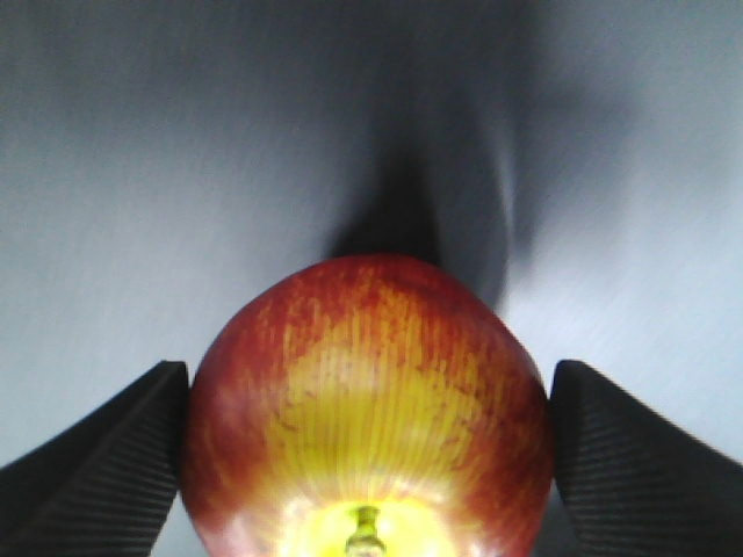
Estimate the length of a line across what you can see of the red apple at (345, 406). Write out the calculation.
Physical span ≈ 6.6 cm
Opposite edges: (189, 406), (546, 406)
Span in the image = 546 - 189 = 357 px
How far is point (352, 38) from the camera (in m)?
0.139
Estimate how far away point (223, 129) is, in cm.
15.5
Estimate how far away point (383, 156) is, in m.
0.147
